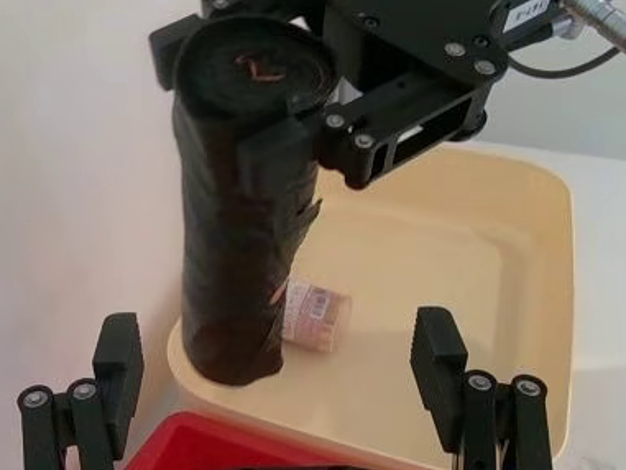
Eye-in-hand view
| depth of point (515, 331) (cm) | 56 |
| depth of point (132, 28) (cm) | 39 |
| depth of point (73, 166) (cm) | 34 |
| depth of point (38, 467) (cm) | 13 |
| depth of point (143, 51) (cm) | 40 |
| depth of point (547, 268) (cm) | 60 |
